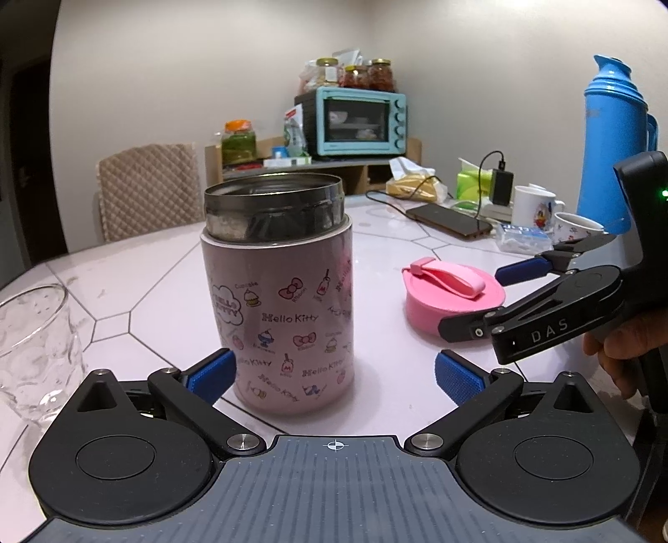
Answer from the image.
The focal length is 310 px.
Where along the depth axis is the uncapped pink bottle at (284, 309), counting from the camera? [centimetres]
Approximately 14.1cm.
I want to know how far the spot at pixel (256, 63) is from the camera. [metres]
Approximately 1.118m.
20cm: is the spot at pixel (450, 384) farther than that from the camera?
No
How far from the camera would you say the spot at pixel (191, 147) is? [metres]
1.040m.
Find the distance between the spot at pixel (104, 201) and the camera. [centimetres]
90.0cm.
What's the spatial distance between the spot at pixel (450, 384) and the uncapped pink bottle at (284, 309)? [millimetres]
Best guess: 80mm.
